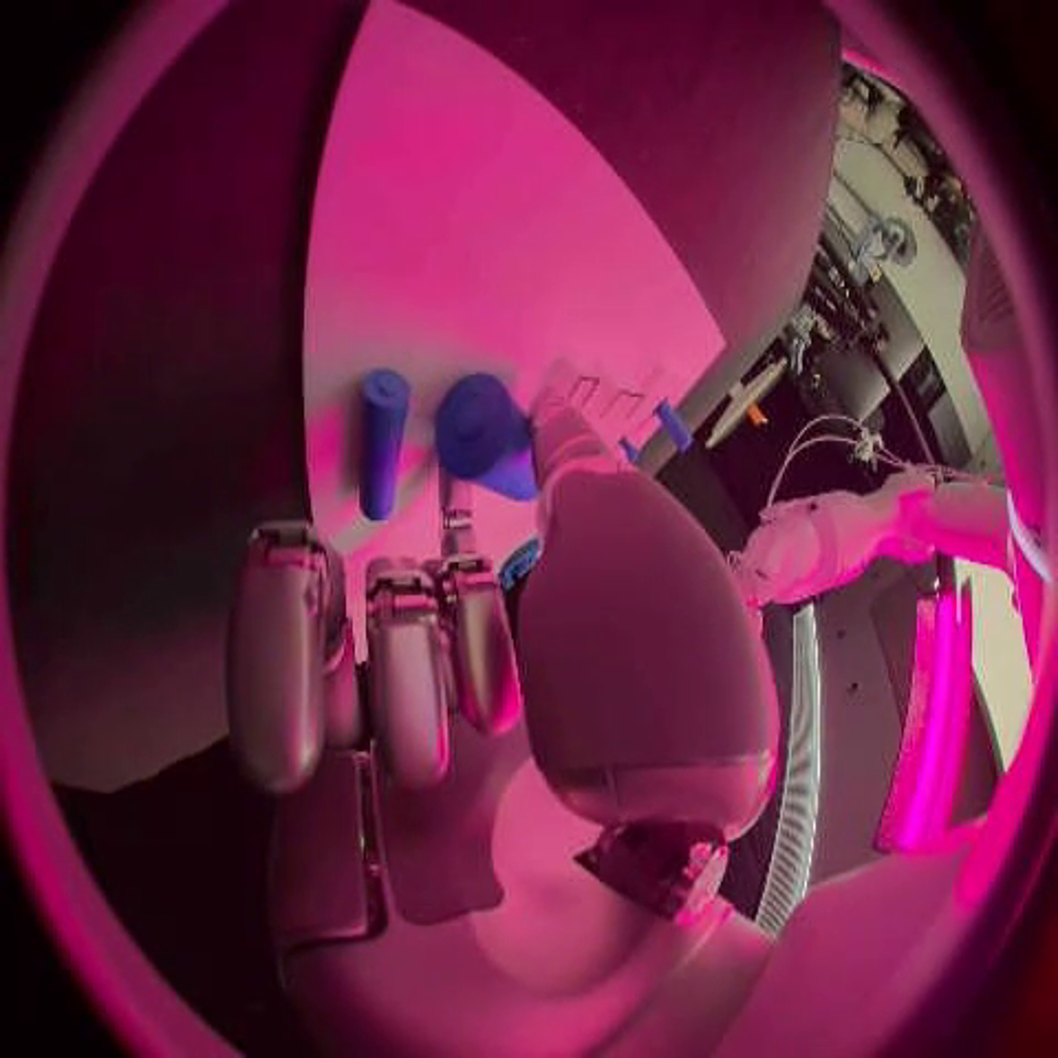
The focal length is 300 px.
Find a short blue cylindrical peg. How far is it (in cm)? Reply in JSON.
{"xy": [382, 441], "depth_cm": 8.3}
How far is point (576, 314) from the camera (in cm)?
11.5
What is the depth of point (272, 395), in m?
0.065
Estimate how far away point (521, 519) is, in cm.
27.5
